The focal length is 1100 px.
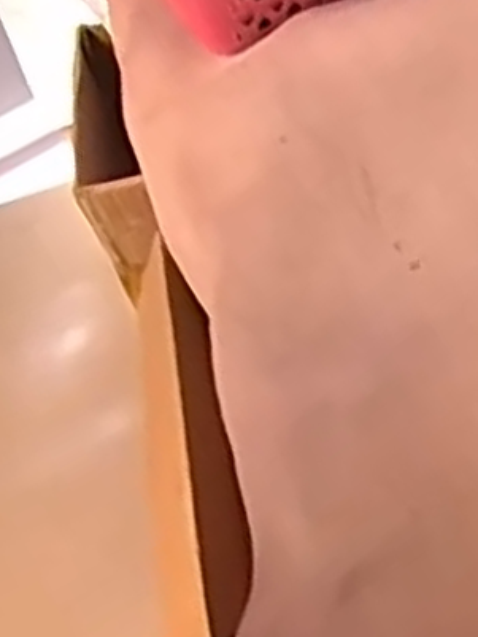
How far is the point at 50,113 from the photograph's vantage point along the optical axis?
1.13 meters

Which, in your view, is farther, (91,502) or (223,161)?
(91,502)

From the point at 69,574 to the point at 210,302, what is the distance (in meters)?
0.64

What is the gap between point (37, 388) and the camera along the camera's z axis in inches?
41.90

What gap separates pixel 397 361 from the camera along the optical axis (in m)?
0.37

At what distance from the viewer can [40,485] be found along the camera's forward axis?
1026mm

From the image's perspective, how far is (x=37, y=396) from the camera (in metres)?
1.06

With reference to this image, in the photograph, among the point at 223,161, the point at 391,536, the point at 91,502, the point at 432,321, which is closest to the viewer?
the point at 391,536

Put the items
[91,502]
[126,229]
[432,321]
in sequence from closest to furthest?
[432,321] < [126,229] < [91,502]

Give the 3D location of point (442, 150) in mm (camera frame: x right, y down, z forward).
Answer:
(74, -61, 396)

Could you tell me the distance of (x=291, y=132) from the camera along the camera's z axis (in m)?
0.41

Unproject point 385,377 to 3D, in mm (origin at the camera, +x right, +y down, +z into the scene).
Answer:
(48, 19, 365)

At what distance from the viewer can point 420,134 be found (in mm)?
399

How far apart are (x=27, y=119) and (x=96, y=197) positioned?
1.141 ft

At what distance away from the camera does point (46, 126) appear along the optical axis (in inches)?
44.63

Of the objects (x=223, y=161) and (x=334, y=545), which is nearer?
(x=334, y=545)

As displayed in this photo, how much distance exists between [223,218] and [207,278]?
2.3cm

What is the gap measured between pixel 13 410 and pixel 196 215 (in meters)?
0.72

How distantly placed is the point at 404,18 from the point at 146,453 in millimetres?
561

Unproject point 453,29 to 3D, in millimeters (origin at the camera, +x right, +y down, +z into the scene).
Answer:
(84, -113, 417)

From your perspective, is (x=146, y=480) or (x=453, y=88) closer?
(x=453, y=88)

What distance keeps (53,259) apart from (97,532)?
11.25 inches

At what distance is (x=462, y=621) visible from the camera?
0.31 m
